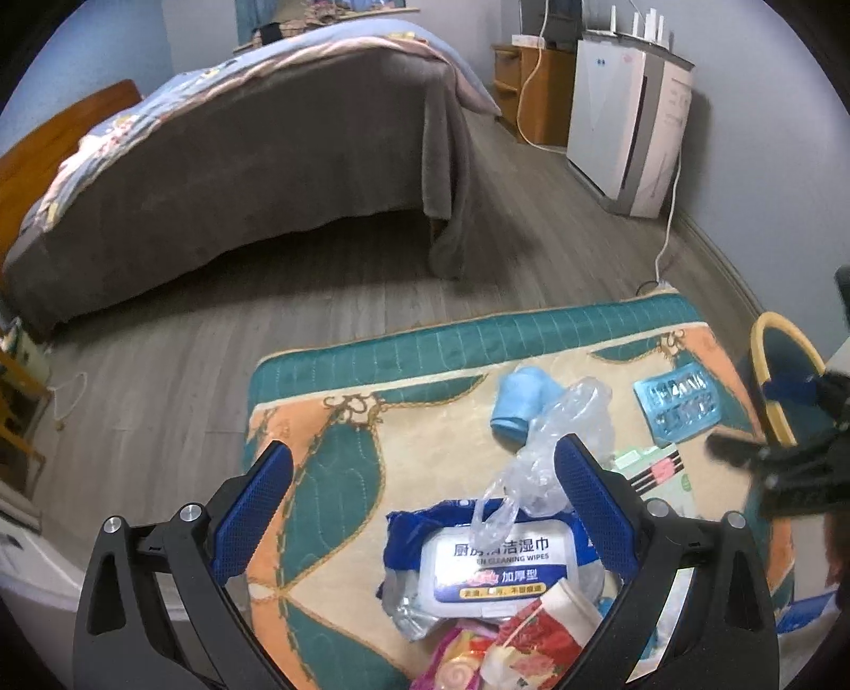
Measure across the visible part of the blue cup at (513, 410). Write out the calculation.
Actual span ~ 6.6 cm
Endpoints: (494, 437), (543, 370)
Span in pixels = sqrt((543 - 494)**2 + (437 - 370)**2) = 83 px
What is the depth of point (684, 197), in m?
0.74
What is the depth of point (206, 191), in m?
0.52
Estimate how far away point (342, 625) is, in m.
0.16
